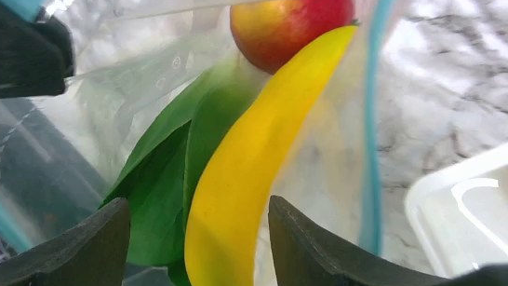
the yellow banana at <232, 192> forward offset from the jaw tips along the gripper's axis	0.9 inches
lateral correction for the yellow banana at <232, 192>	right
